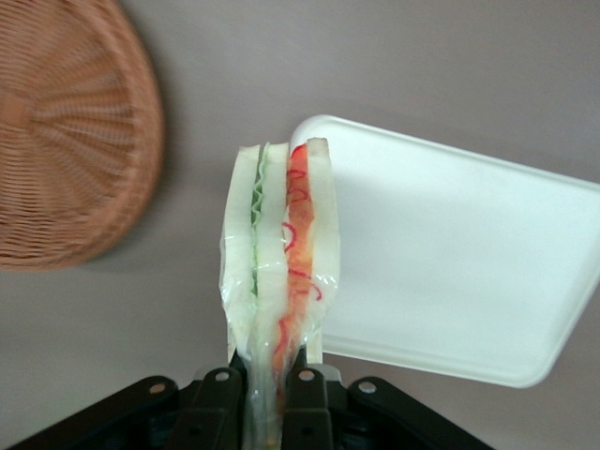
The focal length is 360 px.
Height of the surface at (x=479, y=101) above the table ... 0.000 meters.
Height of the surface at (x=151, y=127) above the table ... 0.059 meters.
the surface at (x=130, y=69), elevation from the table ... 0.056 meters.
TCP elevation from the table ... 0.240 meters.
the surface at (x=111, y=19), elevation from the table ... 0.057 meters.
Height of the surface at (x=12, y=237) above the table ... 0.032 meters.
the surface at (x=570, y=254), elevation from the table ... 0.000 meters.
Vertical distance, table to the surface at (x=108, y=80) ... 0.015 meters.
